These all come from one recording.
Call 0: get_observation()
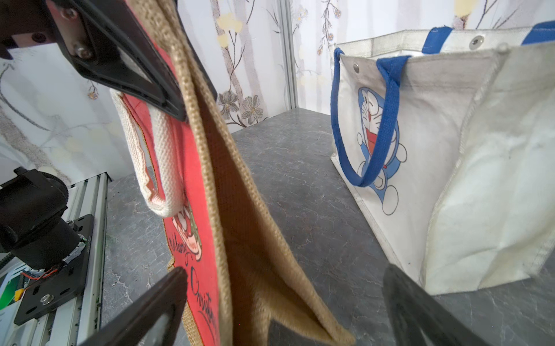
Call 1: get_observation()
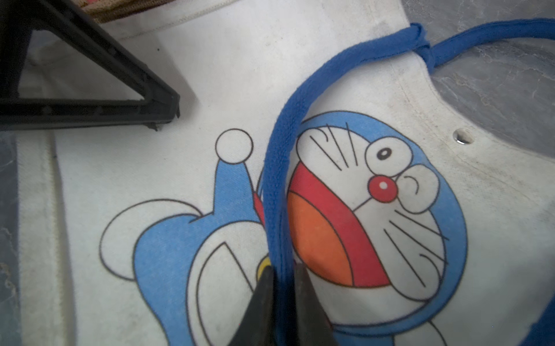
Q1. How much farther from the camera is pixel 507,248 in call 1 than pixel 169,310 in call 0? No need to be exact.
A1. 2 cm.

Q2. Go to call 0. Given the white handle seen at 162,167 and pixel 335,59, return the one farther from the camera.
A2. Pixel 335,59.

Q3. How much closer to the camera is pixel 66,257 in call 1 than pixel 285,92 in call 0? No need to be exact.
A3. 79 cm.

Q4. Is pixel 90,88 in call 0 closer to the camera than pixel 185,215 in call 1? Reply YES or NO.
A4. NO.

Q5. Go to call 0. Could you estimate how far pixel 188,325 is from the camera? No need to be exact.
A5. About 23 cm.

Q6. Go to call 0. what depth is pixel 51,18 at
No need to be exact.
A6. About 10 cm.

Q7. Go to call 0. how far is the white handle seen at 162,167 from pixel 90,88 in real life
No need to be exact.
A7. About 61 cm.

